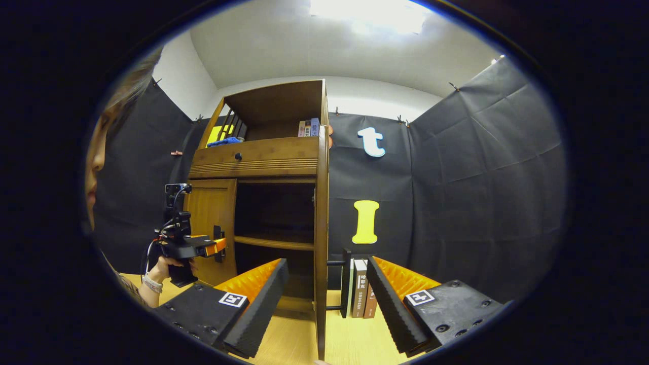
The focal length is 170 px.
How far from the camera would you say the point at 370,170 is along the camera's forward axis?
1.047 metres

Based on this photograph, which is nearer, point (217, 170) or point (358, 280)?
point (358, 280)

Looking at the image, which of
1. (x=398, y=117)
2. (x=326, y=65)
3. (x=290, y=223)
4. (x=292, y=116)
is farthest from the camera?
(x=326, y=65)

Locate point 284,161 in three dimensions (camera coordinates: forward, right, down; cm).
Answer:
(48.9, -12.8, -8.8)

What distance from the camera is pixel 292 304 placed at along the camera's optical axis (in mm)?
421

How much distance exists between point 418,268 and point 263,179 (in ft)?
3.436

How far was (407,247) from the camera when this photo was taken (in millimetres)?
916

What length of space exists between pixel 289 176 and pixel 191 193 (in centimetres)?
42.6

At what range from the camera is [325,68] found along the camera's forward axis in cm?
158.0

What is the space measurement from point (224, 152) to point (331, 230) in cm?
76.1

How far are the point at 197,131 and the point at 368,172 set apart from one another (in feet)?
4.799

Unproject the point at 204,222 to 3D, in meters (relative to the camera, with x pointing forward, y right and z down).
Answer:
(0.451, -0.437, 0.149)

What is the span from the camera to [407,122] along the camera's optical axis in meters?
1.161

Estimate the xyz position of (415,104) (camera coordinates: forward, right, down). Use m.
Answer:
(1.577, 1.125, -1.177)

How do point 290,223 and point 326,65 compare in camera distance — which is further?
point 326,65

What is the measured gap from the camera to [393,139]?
3.651 ft

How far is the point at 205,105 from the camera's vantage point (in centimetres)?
147.6

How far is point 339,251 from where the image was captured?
3.074ft

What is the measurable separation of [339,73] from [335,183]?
182.3cm

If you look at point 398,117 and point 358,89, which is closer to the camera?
point 398,117

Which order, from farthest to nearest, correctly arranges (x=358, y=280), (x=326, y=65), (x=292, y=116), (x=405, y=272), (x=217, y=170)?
(x=326, y=65) → (x=292, y=116) → (x=217, y=170) → (x=358, y=280) → (x=405, y=272)

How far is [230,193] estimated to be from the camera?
47.7 cm

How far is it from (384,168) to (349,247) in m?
0.633
